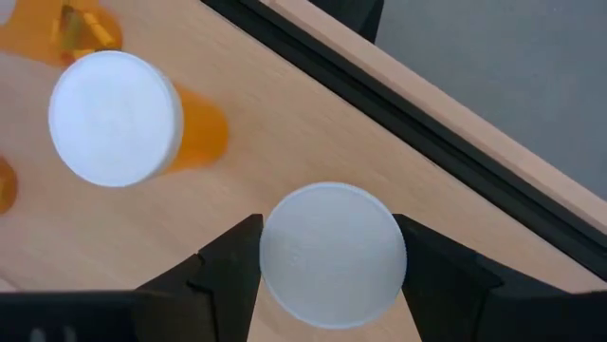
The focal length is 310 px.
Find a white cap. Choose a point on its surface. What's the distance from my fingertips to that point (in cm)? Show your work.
Where the fingertips would meet: at (330, 225), depth ~ 10.9 cm
White cap: at (115, 108), depth ~ 10.4 cm
Ahead = object depth - fingertip depth = 10.4 - 10.9 = -0.5 cm
Right of the fingertips ~ -7.3 cm
Down from the fingertips ~ -4.0 cm
Total distance = sqrt(ahead**2 + right**2 + down**2) = sqrt((-0.5)**2 + (-7.3)**2 + (-4.0)**2) = 8.3 cm
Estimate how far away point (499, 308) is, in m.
0.056
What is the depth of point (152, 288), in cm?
5.8
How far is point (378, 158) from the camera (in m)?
0.164
